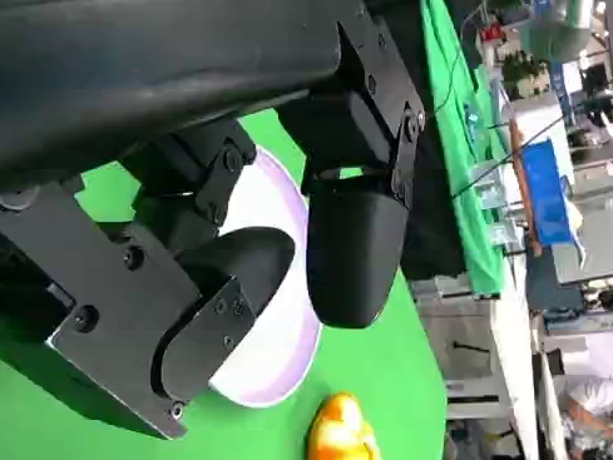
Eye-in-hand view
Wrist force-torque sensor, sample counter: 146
**Question:** How much distance separates the camera from the spot at [479, 281] in centimetres? Answer in JSON.
**Answer:** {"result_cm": 107.9}

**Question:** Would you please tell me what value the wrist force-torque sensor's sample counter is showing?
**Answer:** The wrist force-torque sensor's sample counter is showing 146.

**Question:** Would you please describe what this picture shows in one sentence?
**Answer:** A black robotic gripper is held over a green surface with a round, pale pinkish dish and a shiny yellow-orange object on it, while a cluttered room appears tilted in the background.

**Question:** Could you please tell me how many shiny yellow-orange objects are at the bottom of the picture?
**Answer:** There is one shiny yellow-orange object at the bottom of the picture.

**Question:** I'd like the distance from the camera to the plate at [275, 349]. (Unit: centimetres) Answer in JSON.
**Answer:** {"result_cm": 40.4}

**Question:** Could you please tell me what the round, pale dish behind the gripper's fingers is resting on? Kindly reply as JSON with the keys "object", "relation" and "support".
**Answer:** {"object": "round pale dish", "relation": "on", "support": "green surface"}

